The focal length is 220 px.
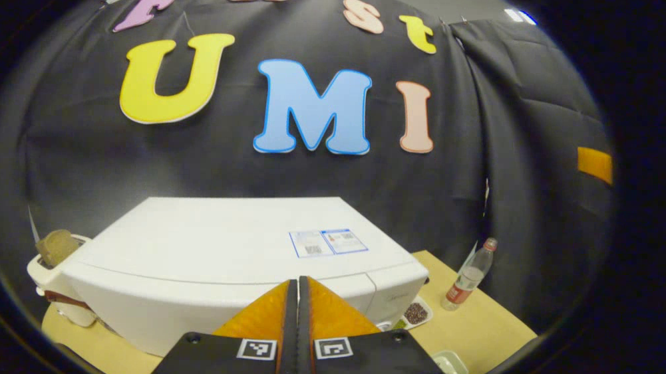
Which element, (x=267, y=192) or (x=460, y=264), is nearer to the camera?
(x=267, y=192)

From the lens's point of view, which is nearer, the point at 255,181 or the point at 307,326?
the point at 307,326

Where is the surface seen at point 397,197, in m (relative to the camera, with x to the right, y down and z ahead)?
(0.240, 0.043, 0.761)

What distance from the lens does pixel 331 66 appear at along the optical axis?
1.876 feet

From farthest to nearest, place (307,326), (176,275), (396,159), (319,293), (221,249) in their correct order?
(396,159), (221,249), (176,275), (319,293), (307,326)

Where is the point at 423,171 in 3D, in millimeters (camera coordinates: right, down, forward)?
(356, -67, 779)

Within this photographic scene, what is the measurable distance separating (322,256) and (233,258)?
0.10 m

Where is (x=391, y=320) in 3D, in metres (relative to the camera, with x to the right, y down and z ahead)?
(0.093, 0.211, 0.238)

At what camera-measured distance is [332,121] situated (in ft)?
2.03

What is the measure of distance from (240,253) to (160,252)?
3.97 inches

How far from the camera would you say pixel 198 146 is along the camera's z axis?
46.4 cm

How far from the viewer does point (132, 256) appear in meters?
0.15

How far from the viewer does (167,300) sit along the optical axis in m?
0.12

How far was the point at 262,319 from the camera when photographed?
0.277 feet

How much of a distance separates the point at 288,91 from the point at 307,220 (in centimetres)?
42.8

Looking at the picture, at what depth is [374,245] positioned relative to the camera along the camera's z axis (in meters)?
0.27

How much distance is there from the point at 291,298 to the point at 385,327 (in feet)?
0.74

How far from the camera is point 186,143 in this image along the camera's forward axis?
447 mm

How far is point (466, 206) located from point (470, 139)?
355 mm

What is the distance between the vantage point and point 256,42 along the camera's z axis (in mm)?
461

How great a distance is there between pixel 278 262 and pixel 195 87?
1.767ft

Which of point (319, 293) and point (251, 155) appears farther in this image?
point (251, 155)

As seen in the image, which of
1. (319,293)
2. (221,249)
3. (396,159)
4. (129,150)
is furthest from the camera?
(396,159)
